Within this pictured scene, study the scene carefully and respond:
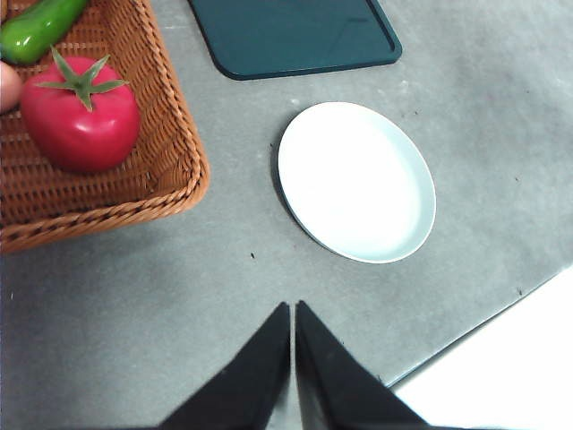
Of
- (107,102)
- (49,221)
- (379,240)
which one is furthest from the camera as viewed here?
(379,240)

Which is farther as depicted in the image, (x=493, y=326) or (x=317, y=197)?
(x=493, y=326)

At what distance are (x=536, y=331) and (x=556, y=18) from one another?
660 millimetres

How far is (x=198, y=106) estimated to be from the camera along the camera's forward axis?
0.407 meters

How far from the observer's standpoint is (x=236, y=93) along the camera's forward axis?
1.413ft

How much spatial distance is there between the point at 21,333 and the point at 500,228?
0.501 metres

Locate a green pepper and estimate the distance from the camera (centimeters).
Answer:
[38, 25], 33.0 centimeters

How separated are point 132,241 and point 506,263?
1.365 feet

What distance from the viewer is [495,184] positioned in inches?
21.04

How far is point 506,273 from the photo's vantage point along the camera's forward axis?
18.92 inches

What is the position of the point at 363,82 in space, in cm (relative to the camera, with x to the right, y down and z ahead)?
(8.8, -16.7, 51.2)

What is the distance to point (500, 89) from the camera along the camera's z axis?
24.50 inches

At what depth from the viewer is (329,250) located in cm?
40.1

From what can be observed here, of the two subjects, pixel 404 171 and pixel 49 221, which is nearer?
pixel 49 221

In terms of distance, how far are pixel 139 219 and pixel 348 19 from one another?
0.409 m

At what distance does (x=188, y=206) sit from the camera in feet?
0.988

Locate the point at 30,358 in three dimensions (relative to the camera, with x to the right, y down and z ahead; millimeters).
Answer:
(-180, 98, 280)

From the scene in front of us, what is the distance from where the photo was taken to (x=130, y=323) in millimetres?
311
